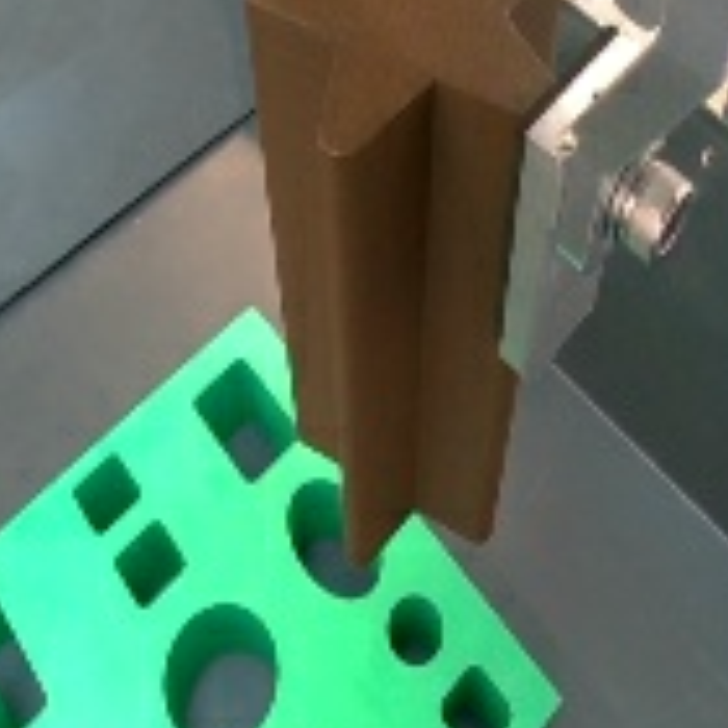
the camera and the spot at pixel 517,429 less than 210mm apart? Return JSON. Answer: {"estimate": false}
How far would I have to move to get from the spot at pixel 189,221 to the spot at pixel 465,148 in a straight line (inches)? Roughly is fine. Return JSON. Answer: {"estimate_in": 18}
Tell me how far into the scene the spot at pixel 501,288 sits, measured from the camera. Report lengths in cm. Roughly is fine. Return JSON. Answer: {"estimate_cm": 13}
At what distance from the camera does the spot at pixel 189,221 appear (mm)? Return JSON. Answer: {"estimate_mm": 549}
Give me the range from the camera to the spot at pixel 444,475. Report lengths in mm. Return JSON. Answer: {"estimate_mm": 173}
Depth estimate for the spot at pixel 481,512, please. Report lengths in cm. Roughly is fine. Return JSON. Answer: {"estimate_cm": 18}
